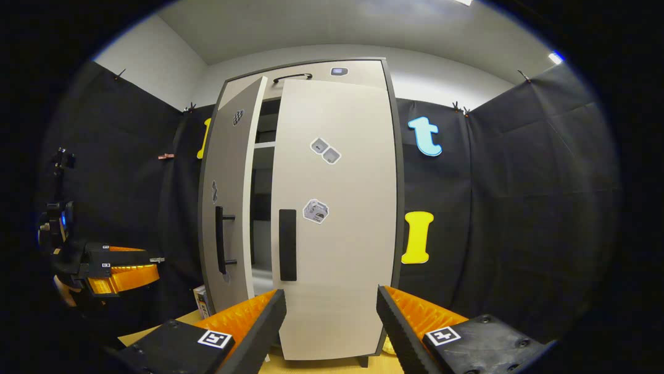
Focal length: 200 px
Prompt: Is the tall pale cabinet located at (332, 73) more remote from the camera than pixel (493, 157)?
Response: Nope.

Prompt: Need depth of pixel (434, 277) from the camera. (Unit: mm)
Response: 998 millimetres.

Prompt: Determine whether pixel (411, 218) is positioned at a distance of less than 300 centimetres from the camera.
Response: Yep.

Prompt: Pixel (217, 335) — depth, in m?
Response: 0.055 metres.

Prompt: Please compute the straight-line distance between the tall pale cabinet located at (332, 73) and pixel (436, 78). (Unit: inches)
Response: 57.4 inches.

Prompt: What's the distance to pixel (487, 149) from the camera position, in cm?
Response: 90.5 centimetres.

